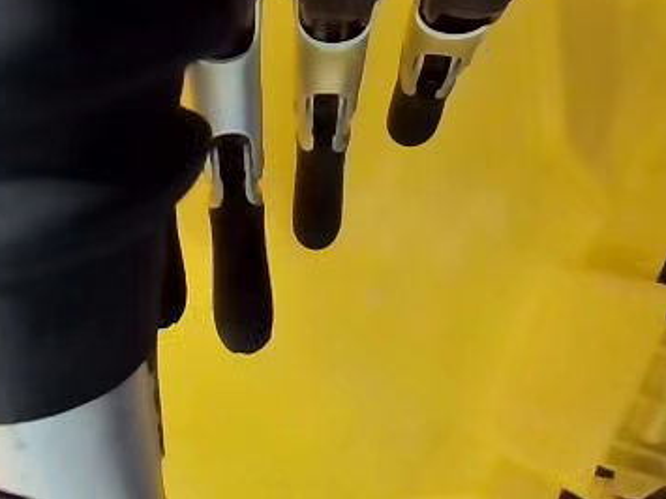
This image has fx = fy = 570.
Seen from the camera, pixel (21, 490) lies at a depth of 6 centimeters.
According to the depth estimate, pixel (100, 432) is 6 centimeters from the camera.
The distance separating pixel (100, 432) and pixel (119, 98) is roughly 4 centimeters.
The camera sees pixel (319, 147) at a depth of 15 centimeters.
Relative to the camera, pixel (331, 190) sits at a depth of 15 centimeters.
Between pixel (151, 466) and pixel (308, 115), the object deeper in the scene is pixel (308, 115).
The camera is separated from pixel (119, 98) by 5 centimeters.
